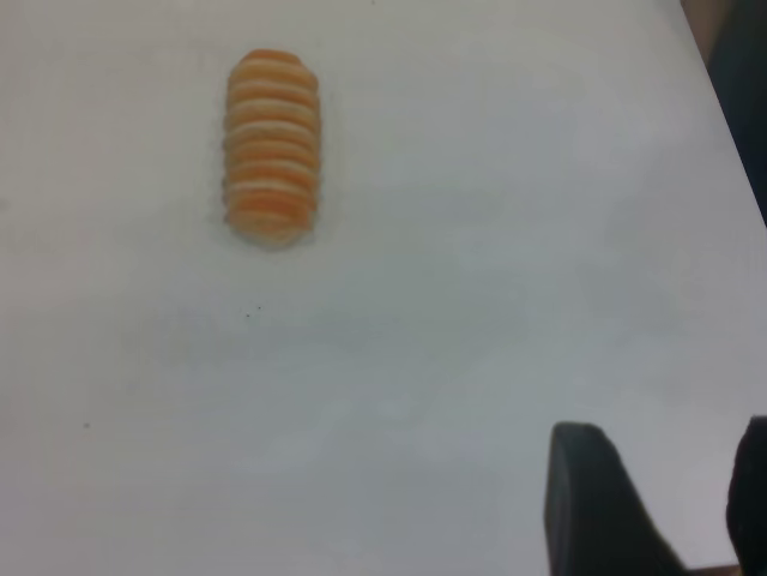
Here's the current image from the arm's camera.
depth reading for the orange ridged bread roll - 47.2 cm
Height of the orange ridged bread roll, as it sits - 4.4 cm
